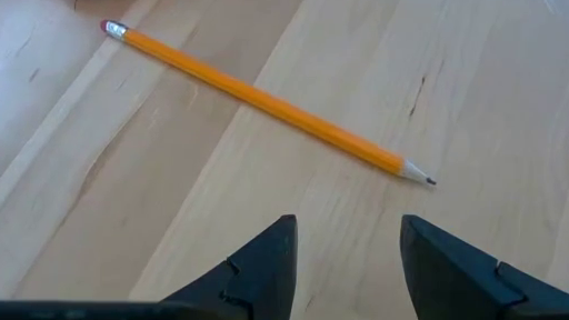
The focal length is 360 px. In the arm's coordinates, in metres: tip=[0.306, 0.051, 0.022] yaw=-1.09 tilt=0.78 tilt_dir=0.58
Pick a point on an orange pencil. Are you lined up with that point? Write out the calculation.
Orange pencil: pixel (268, 102)
Where the gripper would land if lowered straight down: (344, 257)
Error right in the image ~ -0.031 m
Error up in the image ~ 0.069 m
Image right, in the arm's axes = (cos(yaw), sin(yaw)) = (cos(-1.09), sin(-1.09)) = (0.462, -0.887)
Image up, in the arm's axes = (-sin(yaw), cos(yaw)) = (0.887, 0.462)
Move = error right * image right + error up * image up = -0.031 * (0.462, -0.887) + 0.069 * (0.887, 0.462) = (0.047, 0.059) m
Goal = tip + move = (0.306, 0.051) + (0.047, 0.059) = (0.353, 0.110) m
Distance to move = sqrt(0.047**2 + 0.059**2) = 0.075 m
Lined up (within 0.02 m)? 0.075 >= 0.02, so no
